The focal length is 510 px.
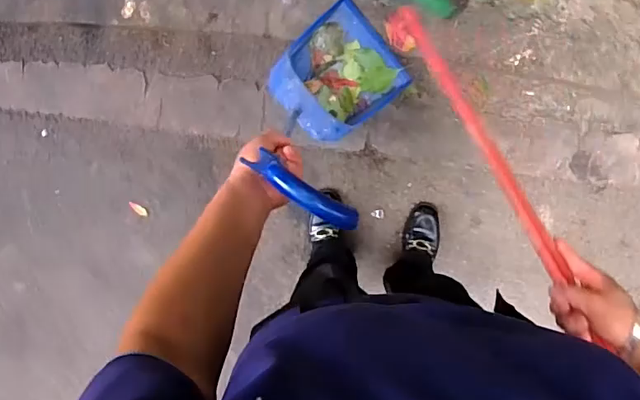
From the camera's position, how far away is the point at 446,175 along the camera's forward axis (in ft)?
3.869

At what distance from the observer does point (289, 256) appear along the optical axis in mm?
1220

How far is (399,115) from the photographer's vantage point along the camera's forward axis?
3.827 feet

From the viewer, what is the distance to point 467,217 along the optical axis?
118.0 cm

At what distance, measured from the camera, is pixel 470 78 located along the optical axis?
112.0 cm

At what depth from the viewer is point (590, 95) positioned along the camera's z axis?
109.3 centimetres

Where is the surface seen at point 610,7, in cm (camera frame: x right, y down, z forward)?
(66.9, -46.9, 100.1)

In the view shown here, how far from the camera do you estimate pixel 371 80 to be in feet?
3.669

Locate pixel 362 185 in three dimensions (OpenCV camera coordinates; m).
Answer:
(0.099, -0.033, 1.185)

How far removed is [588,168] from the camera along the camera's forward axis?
1.133 m

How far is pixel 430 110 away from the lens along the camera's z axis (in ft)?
3.819
